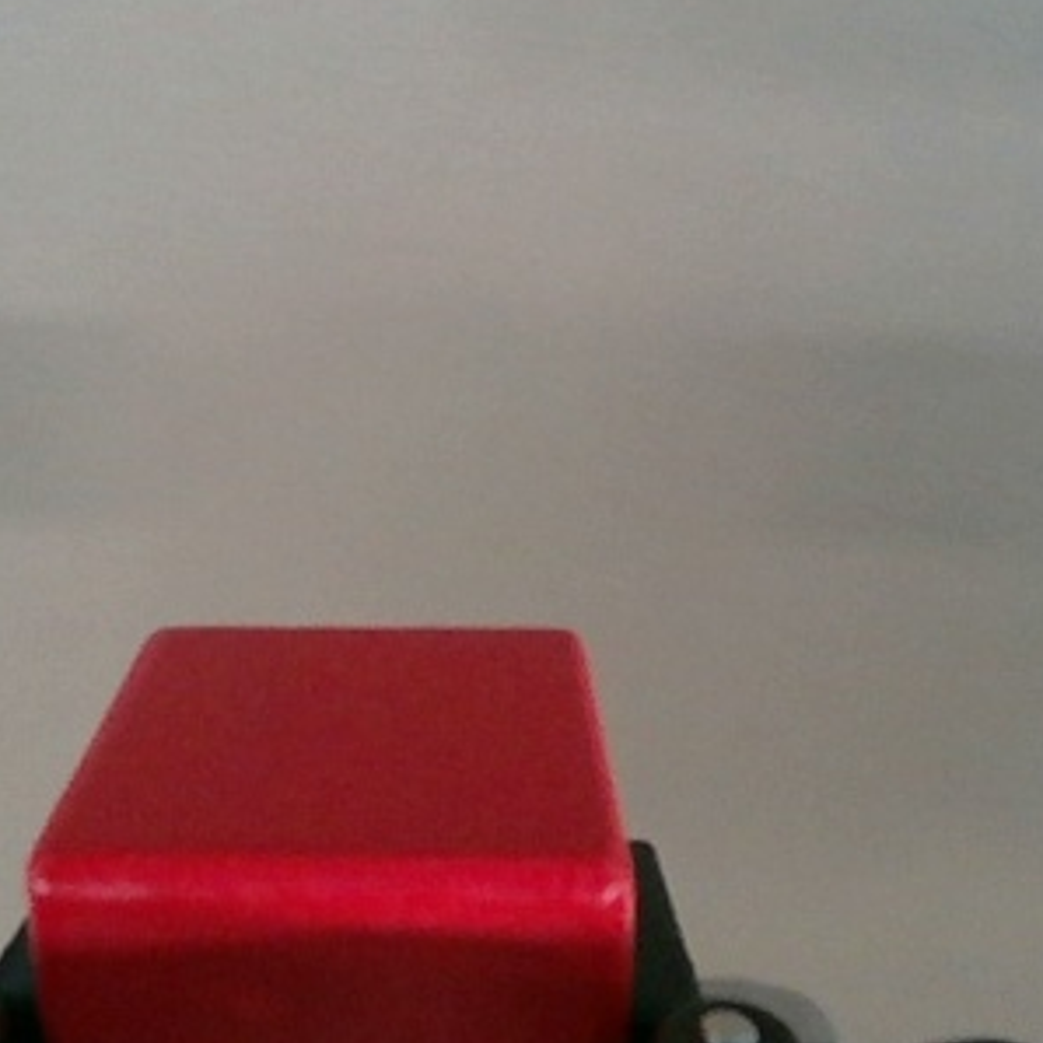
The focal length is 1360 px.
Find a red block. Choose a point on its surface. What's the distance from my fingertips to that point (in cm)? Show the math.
Where the fingertips would meet: pixel (363, 961), depth ~ 16.4 cm
Red block: pixel (334, 862), depth ~ 11.2 cm
Ahead = object depth - fingertip depth = 11.2 - 16.4 = -5.2 cm
Right of the fingertips ~ 0.1 cm
Down from the fingertips ~ -2.8 cm
Total distance = sqrt(ahead**2 + right**2 + down**2) = sqrt((-5.2)**2 + 0.1**2 + (-2.8)**2) = 5.9 cm
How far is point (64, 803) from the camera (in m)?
0.118
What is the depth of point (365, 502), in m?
0.354
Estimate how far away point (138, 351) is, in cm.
33.8
